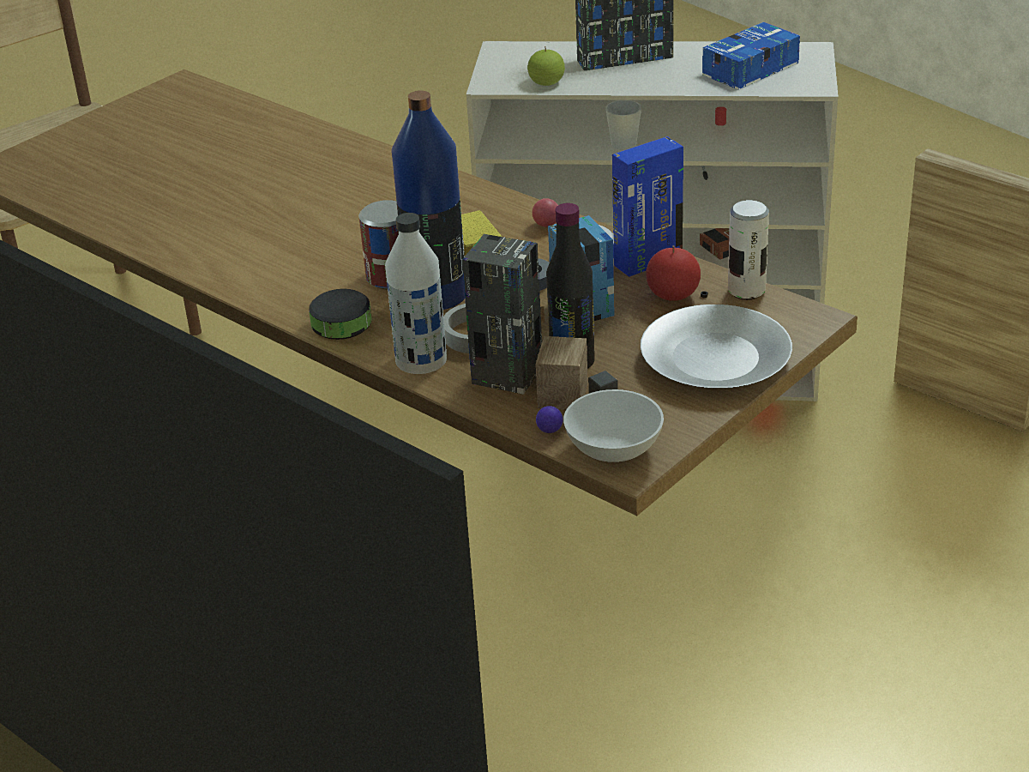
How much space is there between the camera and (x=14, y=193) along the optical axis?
8.988 feet

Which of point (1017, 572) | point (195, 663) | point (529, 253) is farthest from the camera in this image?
point (1017, 572)

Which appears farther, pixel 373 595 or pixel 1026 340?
pixel 1026 340

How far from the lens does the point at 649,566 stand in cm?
322.9

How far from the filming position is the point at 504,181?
361.5 cm

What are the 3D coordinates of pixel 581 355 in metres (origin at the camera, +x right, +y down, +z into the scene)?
(0.086, -0.039, 2.150)

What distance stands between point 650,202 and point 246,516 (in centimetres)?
75.9

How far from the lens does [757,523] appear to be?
331.7cm

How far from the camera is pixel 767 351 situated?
2.246 m

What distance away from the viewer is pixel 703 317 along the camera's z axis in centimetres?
231.1

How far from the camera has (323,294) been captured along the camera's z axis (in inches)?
93.25

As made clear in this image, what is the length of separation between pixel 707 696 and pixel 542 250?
90.9cm

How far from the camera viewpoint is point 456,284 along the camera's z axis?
2.377m

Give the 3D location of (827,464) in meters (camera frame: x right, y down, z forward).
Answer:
(0.643, 0.161, 3.460)

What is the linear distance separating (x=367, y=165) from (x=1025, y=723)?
4.752ft

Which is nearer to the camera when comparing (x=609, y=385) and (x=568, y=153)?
(x=609, y=385)

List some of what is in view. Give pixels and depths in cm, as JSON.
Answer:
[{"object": "box", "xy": [502, 312], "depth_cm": 214.4}]

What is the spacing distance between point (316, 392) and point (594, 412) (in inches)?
67.75
